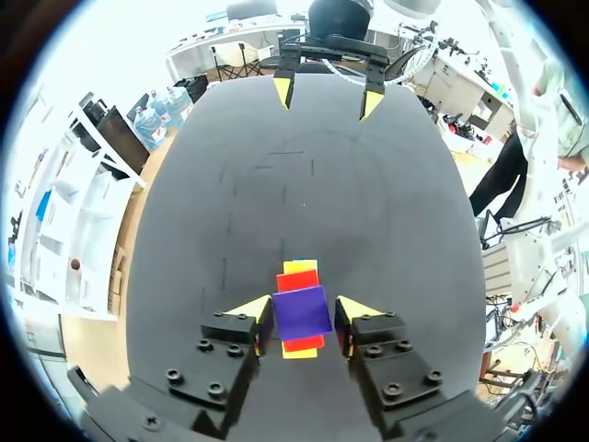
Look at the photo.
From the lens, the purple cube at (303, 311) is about 0.11 m away.
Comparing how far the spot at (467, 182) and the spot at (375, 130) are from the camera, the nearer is the spot at (375, 130).
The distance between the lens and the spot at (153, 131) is 1.29 m.
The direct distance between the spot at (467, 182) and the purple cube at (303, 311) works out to 1.94 m.
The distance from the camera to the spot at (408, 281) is 0.25 m.
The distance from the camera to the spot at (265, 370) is 0.21 m.
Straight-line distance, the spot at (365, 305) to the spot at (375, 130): 0.35 m.
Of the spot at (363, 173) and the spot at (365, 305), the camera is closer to the spot at (365, 305).
